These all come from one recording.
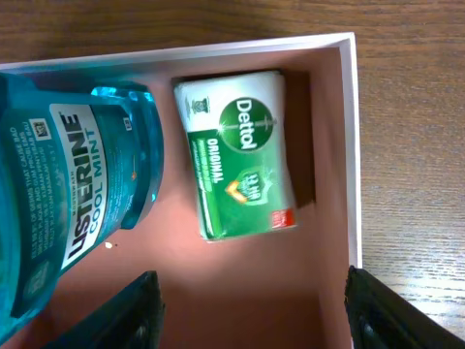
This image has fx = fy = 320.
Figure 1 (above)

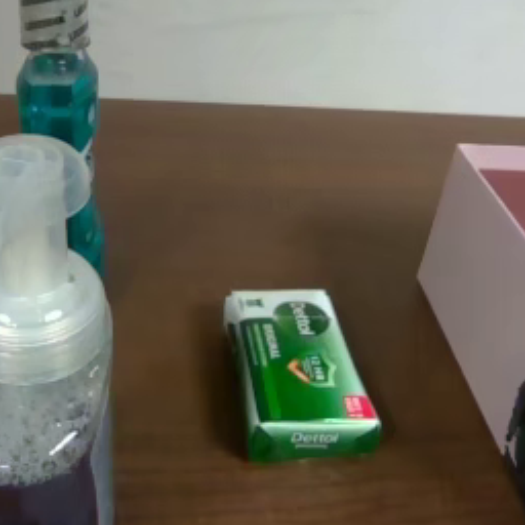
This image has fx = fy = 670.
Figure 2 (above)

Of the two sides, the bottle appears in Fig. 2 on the left.
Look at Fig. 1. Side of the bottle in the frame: left.
